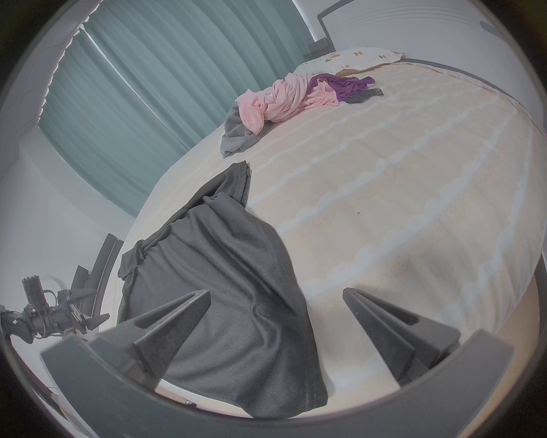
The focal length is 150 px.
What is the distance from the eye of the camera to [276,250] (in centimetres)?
15.6

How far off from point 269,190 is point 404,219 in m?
0.178

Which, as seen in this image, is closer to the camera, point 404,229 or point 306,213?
point 404,229

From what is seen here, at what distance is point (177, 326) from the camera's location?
0.056 meters

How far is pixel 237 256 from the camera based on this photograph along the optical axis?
0.173m

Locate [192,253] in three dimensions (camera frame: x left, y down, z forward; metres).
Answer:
(0.139, 0.058, 0.230)

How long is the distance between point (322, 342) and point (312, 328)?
0.044ft

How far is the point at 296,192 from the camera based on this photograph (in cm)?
19.4

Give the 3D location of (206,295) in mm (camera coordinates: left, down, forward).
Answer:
(45, 52, 88)

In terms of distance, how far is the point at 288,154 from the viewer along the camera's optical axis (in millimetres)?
258

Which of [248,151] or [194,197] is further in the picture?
[248,151]

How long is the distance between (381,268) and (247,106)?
17.04 inches

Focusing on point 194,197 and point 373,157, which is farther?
point 194,197

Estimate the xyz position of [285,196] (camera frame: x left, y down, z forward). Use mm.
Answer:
(-17, -31, 200)

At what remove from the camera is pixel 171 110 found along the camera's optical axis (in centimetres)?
107.5

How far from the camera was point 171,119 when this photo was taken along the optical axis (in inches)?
44.75

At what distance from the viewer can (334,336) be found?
0.292 feet

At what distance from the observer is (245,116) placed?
34.0cm

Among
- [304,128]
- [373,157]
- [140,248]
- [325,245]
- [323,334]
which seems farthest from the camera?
[140,248]

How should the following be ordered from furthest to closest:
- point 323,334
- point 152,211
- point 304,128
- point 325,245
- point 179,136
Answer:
point 179,136
point 152,211
point 304,128
point 325,245
point 323,334

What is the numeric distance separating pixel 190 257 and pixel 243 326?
6.14 inches

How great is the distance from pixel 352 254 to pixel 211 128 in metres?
1.710

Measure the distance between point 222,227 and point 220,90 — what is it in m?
1.558
